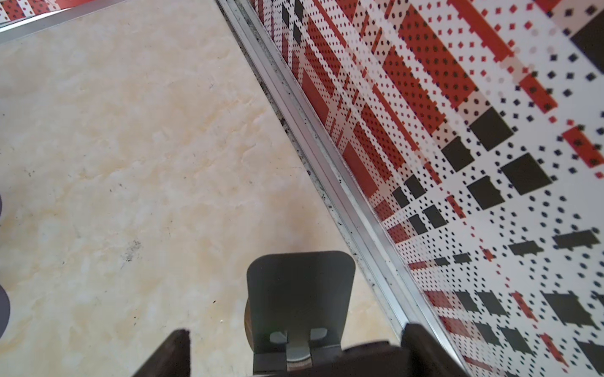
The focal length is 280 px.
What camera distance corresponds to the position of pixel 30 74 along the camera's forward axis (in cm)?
33.5

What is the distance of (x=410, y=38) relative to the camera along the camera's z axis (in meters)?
0.20

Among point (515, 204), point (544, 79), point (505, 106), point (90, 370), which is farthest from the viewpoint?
point (90, 370)

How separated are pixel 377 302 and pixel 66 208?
33.7 cm

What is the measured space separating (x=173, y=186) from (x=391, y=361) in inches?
11.32

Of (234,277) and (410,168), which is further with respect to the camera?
(234,277)

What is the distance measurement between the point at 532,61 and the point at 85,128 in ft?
1.32

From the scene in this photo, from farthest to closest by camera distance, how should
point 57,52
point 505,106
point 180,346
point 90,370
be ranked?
point 57,52 > point 90,370 > point 505,106 > point 180,346

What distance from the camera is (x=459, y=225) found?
0.24m

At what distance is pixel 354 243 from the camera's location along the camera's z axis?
323mm

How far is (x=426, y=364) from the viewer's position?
0.08 m

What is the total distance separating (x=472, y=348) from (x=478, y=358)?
0.01 metres

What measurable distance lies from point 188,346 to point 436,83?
20.0 centimetres

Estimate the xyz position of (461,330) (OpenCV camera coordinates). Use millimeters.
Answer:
(169, 143, 306)

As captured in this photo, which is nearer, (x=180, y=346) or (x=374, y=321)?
(x=180, y=346)

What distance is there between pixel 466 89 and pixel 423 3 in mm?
56

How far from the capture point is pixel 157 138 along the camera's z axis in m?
0.32

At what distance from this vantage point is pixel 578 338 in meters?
0.18

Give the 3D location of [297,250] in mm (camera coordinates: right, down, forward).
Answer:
(-4, 61, 298)

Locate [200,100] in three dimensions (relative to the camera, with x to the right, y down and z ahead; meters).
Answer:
(-0.123, -0.100, 0.342)

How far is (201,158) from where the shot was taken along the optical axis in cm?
32.0

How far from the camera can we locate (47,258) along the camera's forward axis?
0.28m

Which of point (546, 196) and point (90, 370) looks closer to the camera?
point (546, 196)
